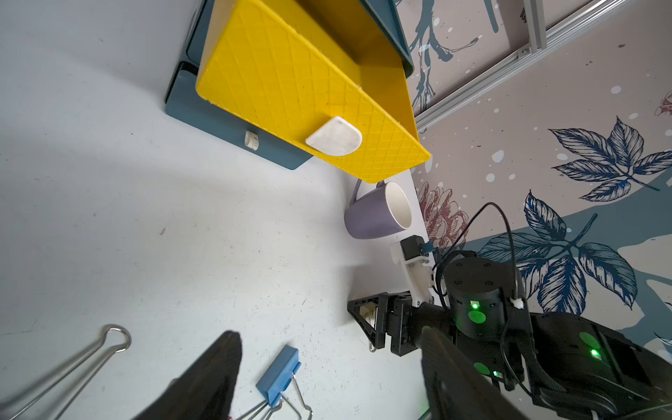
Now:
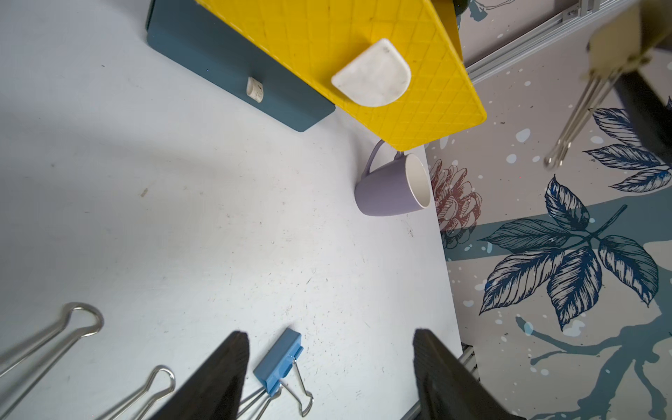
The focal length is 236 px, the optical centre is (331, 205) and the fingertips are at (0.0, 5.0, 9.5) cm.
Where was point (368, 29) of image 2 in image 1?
[327, 109]
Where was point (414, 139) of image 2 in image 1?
[379, 174]
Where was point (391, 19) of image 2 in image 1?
[341, 103]
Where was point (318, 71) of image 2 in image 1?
[296, 135]
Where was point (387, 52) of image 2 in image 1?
[341, 123]
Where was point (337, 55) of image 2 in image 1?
[308, 125]
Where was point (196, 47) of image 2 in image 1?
[204, 112]
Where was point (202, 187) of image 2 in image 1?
[209, 223]
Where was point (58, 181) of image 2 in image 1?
[97, 226]
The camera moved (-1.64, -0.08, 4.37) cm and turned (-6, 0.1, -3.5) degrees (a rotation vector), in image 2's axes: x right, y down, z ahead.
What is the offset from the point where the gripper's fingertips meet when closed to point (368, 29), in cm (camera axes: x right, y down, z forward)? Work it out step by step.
Same point in image 1: (327, 109)
Lens distortion: small
Corrected for the turn = (327, 109) rotated by (6, -0.1, 3.5) degrees = (333, 79)
Shift in y = 79 - 29 = 50 px
Pixels from centre = 79 - 205 = -126 px
Depth = (focal length * move down - pixels from centre * move ahead) / shift = (236 * (-0.08) - (-126) * 4.37) / 50 = (-18.88 - (-550.62)) / 50 = 531.74 / 50 = 10.6 cm
Right of the camera ~ 1.7 cm
Down from the camera ~ -7.4 cm
From the fingertips = (right, down, depth) - fingertips = (1.7, -7.4, 10.6) - (0.0, 5.0, 9.5) = (1.7, -12.4, 1.1) cm
Is that point where the fingertips would close? no
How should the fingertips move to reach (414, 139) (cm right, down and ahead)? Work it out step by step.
Same point in image 1: (379, 174)
Lens distortion: small
Corrected for the turn = (379, 174) rotated by (6, -0.1, 3.5) degrees = (382, 152)
Shift in x = 382 - 414 = -32 px
Pixels from centre = 382 - 331 = 51 px
Depth = (focal length * move right - pixels from centre * move ahead) / shift = (236 * (-1.64) - 51 * 4.37) / (-32) = (-387.04 - 222.87) / (-32) = -609.91 / (-32) = 19.1 cm
Right of the camera ~ 6.7 cm
Down from the camera ~ -5.0 cm
From the fingertips = (right, down, depth) - fingertips = (6.7, -5.0, 19.1) - (0.0, 5.0, 9.5) = (6.7, -10.0, 9.6) cm
Is that point where the fingertips would close? no
